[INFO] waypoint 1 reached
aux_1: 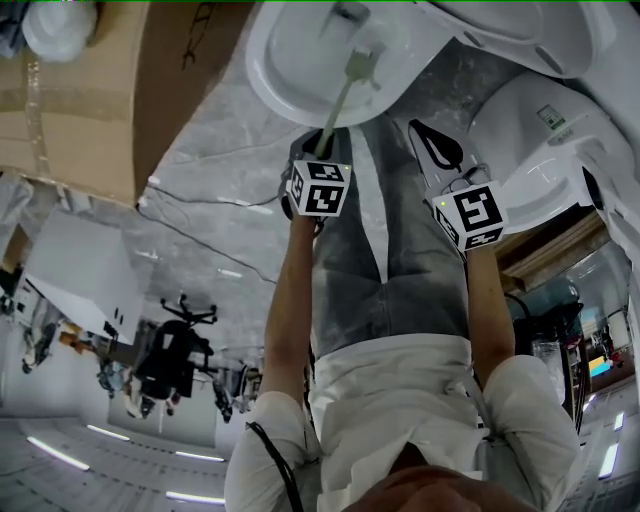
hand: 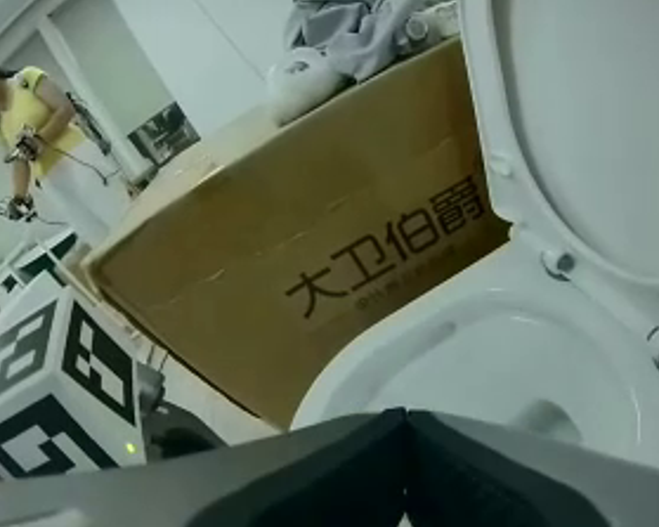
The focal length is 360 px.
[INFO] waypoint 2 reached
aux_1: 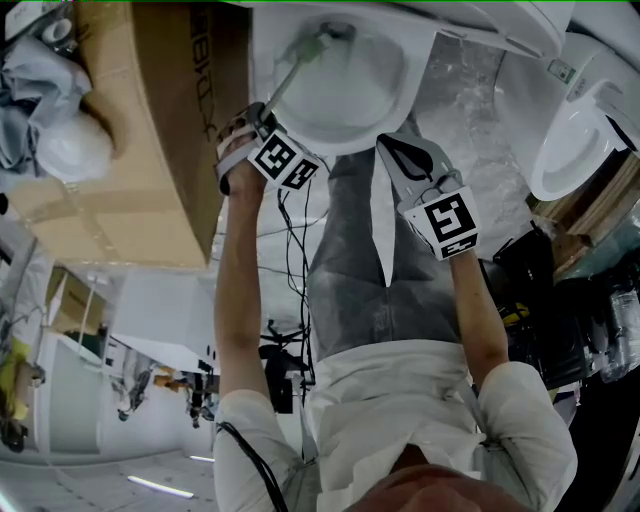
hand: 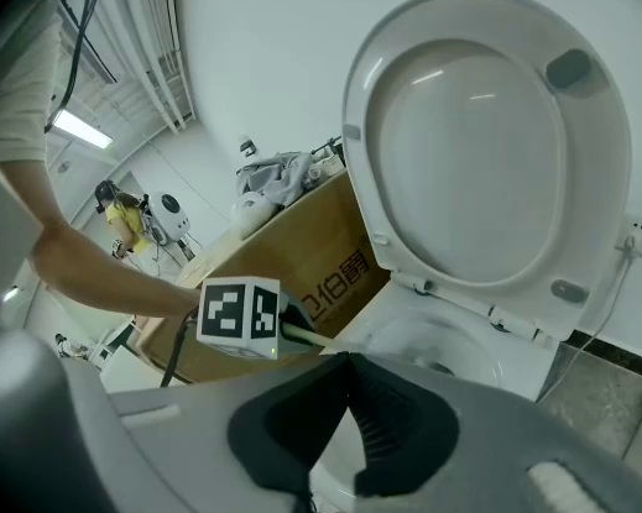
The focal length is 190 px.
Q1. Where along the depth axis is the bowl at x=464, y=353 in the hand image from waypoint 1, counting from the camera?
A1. Roughly 0.458 meters.

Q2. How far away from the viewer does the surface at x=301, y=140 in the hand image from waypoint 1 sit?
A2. Roughly 0.436 meters.

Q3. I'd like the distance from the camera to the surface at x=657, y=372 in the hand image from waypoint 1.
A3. Roughly 0.224 meters.

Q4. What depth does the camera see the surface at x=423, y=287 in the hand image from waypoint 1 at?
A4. Roughly 0.575 meters.

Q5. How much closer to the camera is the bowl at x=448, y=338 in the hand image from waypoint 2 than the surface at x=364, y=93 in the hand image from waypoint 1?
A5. 0.102 meters.

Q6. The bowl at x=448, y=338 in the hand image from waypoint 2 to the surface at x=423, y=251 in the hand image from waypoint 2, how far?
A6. Roughly 0.203 meters.

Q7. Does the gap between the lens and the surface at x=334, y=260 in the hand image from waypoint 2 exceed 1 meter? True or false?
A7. False.

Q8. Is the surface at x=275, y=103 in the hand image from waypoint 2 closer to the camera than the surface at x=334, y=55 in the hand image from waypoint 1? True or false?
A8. False.

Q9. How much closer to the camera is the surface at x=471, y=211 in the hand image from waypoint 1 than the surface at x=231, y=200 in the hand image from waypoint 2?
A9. 2.533 meters.

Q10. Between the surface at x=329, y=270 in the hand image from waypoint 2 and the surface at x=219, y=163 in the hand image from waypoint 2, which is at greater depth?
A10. The surface at x=219, y=163 in the hand image from waypoint 2.

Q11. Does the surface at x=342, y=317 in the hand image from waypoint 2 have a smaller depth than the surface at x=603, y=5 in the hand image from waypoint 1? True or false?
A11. False.

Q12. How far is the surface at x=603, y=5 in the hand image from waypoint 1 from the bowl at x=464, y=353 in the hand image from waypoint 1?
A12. Roughly 0.422 meters.

